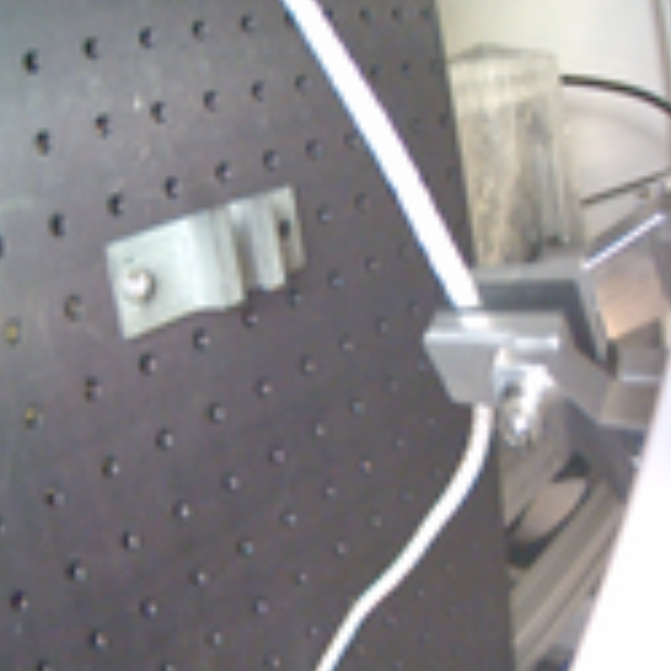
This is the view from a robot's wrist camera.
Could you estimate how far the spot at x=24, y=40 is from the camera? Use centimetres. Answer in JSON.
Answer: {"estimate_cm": 19.0}
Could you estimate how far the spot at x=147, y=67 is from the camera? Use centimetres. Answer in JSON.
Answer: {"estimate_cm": 22.2}
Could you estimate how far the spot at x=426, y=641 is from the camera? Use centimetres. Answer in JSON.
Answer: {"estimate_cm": 33.5}
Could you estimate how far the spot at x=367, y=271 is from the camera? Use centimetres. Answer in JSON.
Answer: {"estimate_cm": 29.6}
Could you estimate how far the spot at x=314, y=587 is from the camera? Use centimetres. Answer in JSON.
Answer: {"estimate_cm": 28.2}
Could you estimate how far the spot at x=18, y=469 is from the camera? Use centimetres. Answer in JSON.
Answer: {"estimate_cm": 19.6}
